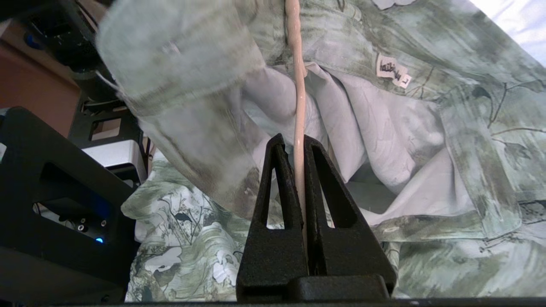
**Question:** Along the viewing direction, how far away is point (228, 270)?
**Answer:** 280 mm

**Question:** Need the camera-distance difference: point (123, 225) minus point (149, 279).
**Answer:** 62 mm

**Question:** whether point (168, 231) is farther from the viewer than point (79, 35)
**Answer:** no

**Question:** Point (65, 44) — depth?
**Answer:** 461 mm

**Question:** Are the camera and point (67, 36) separated by more than 680 mm?
**Answer:** no

**Question:** Kindly provide the distance between point (67, 36) and point (149, 279).
**Answer:** 421 mm

